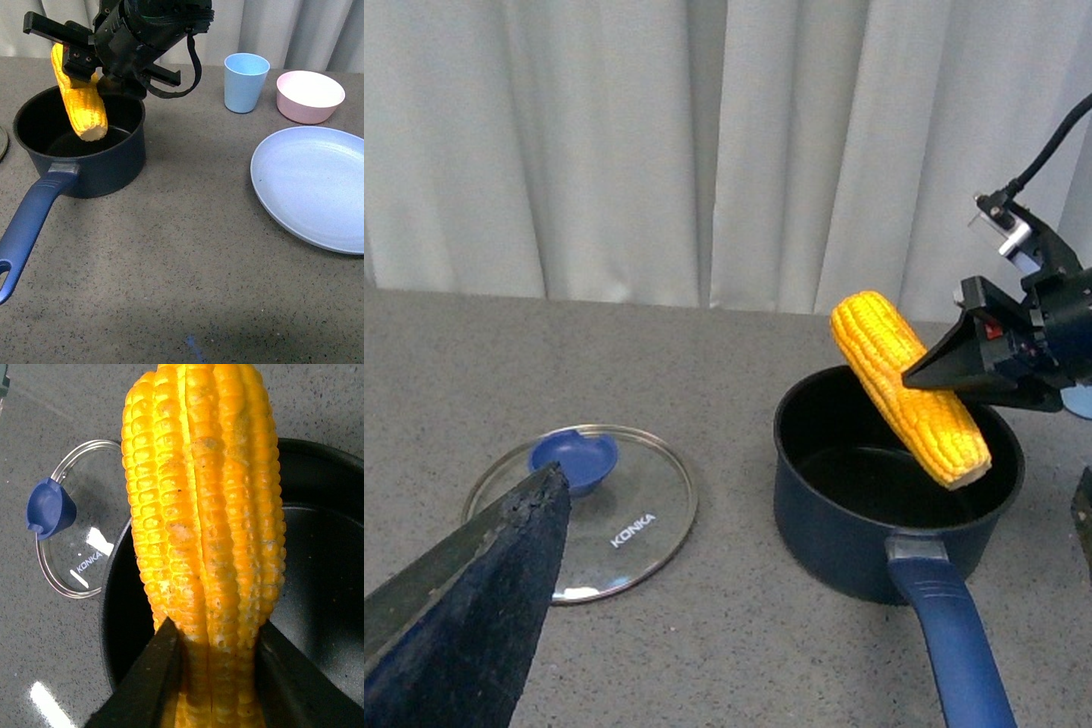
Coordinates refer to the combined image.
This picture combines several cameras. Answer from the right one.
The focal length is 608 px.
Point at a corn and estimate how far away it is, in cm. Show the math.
Pixel: (905, 387)
Opposite edges: (848, 298), (970, 483)
Size in pixels = √((970 − 848)² + (483 − 298)²) = 222 px
Actual size ≈ 14.4 cm
Depth = focal length × actual size ÷ size in pixels = 608 × 14.4 ÷ 222 = 39.4 cm
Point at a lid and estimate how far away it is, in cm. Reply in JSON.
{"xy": [603, 508], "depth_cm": 45.8}
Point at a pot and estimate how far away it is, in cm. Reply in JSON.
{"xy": [860, 537], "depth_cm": 36.7}
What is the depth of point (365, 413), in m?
0.539
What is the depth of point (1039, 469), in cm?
53.1
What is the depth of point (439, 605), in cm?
6.7
